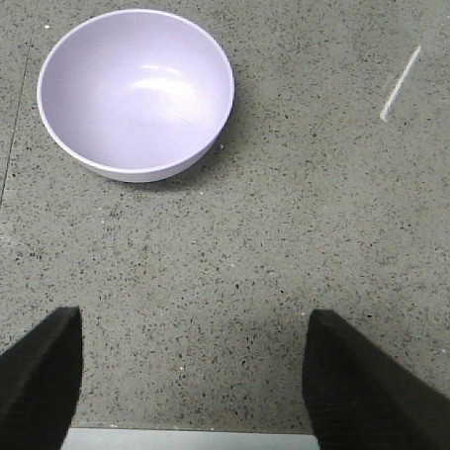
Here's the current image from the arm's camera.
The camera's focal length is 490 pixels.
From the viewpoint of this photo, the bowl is 384 mm away.
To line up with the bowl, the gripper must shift left.
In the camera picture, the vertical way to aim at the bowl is up.
